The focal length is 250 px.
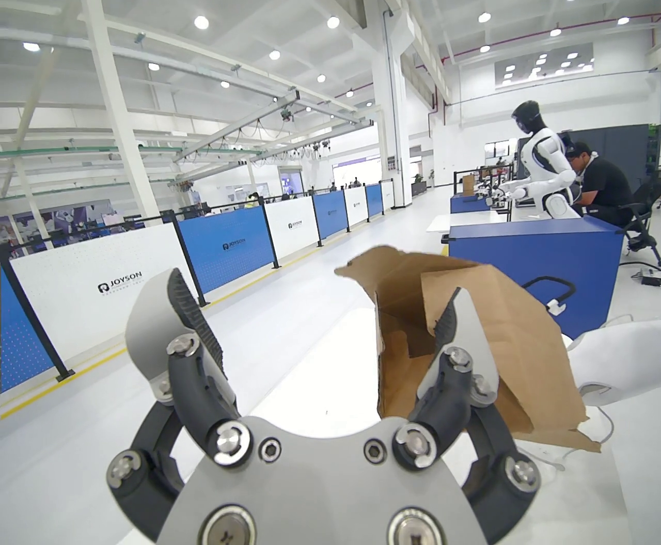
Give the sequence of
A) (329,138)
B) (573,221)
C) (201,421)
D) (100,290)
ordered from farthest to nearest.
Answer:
(329,138), (100,290), (573,221), (201,421)

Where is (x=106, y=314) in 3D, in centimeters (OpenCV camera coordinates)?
(-199.2, 32.2, 218.8)

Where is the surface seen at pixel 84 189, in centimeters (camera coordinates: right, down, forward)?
(-446.1, -169.4, 436.7)

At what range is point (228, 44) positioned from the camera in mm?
4120

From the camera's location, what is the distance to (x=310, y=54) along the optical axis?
5.171m

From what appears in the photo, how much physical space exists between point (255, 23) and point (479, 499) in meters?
5.886

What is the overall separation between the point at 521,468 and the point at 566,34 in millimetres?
9997

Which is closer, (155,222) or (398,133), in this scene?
(155,222)

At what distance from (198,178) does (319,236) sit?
3352 millimetres

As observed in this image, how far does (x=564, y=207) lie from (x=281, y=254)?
11.477 feet

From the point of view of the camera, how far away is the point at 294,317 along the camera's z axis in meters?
2.400

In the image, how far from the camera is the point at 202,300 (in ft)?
9.832

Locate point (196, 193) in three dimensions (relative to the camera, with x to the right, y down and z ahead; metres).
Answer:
(-2.995, -2.036, 5.805)

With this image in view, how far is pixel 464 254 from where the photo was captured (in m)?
1.099

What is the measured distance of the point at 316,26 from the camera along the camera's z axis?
4.323m

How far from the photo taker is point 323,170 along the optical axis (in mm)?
6854

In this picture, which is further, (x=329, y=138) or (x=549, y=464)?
(x=329, y=138)

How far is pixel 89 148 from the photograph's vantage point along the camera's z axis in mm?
4290

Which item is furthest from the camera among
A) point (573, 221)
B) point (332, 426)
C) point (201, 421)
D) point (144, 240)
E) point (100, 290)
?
point (144, 240)

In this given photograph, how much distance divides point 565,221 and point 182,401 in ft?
5.156

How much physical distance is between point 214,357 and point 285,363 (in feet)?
5.835

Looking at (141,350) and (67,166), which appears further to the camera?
(67,166)

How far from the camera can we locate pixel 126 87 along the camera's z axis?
150.95 inches
